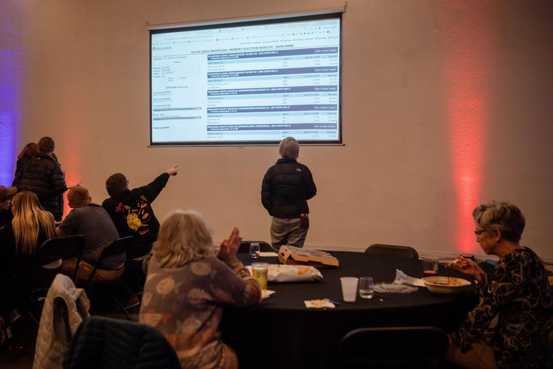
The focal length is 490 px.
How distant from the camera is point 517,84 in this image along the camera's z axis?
4.95 meters

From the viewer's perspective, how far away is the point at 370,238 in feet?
17.8

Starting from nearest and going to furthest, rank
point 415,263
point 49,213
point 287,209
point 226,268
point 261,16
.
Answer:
point 226,268, point 415,263, point 49,213, point 287,209, point 261,16

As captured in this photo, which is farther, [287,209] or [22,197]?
[287,209]

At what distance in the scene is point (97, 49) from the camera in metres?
6.33

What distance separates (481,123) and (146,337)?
14.6 feet

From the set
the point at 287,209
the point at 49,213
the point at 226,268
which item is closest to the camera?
the point at 226,268

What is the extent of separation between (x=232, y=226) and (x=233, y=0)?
2.67 meters

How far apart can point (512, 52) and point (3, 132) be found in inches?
250

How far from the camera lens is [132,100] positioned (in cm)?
621

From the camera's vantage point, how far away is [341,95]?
5422 mm

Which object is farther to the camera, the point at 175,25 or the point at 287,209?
the point at 175,25

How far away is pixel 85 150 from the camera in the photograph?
21.1ft

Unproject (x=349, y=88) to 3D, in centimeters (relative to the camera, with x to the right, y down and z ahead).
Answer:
(80, -105, 539)

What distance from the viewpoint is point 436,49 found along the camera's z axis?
514 cm

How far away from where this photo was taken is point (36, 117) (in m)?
6.59

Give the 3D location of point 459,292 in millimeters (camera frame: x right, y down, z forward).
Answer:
(829, 490, 2236)

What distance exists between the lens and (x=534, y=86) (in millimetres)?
4918

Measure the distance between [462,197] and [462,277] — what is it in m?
2.67

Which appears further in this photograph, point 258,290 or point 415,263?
point 415,263

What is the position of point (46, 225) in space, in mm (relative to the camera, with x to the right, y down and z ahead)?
(-1644, 291, 3533)

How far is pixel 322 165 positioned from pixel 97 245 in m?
2.67

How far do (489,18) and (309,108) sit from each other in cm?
205
